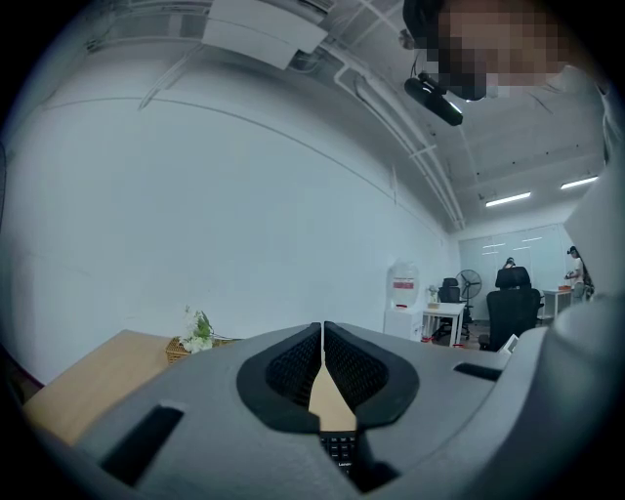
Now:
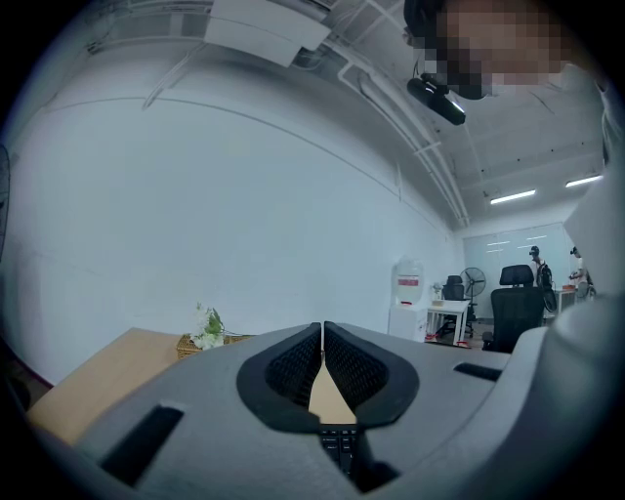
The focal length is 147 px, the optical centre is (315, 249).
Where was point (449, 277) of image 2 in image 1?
[445, 280]
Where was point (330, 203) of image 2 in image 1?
[324, 206]
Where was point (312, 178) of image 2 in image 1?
[307, 180]
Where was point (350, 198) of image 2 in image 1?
[344, 201]
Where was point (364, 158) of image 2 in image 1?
[359, 161]
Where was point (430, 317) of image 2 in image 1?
[425, 320]
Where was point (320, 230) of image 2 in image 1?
[314, 233]
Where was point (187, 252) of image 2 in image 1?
[179, 254]
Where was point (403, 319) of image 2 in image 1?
[399, 322]
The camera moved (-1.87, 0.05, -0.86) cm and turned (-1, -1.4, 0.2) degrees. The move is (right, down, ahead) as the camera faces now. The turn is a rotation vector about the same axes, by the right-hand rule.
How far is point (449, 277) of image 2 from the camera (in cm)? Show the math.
Same point in image 1: (445, 280)
Lens distortion: too large to triangulate
Estimated depth ≈ 224.8 cm
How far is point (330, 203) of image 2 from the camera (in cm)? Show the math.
Same point in image 1: (324, 206)
Lens distortion: small
Corrected for the turn = (324, 206) rotated by (1, 1.4, -0.2) degrees = (328, 203)
Parallax in x = 328 - 330 = -2 px, too small to triangulate
Estimated depth ≈ 105.3 cm
